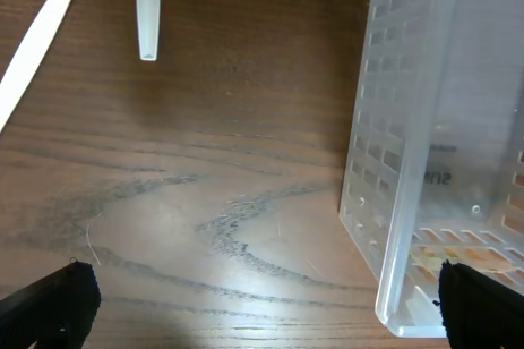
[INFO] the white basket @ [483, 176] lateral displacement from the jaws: right: 13.7 centimeters
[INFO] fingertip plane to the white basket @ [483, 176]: 12.8 centimeters
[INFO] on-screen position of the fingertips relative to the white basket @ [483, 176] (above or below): below
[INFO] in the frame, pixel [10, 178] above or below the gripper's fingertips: above
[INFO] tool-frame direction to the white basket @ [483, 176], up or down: down
